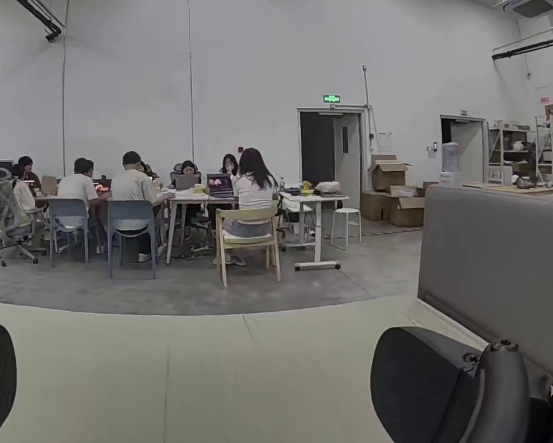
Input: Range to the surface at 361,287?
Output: Roughly 2.88 m.
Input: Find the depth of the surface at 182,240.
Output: Around 4.14 m.
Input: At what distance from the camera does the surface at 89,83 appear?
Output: Around 4.87 m.
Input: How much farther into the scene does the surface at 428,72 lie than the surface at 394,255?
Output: Roughly 2.84 m farther from the camera.
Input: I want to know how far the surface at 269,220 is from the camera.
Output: 2.95 m, roughly.
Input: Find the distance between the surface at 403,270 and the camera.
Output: Estimated at 3.28 m.
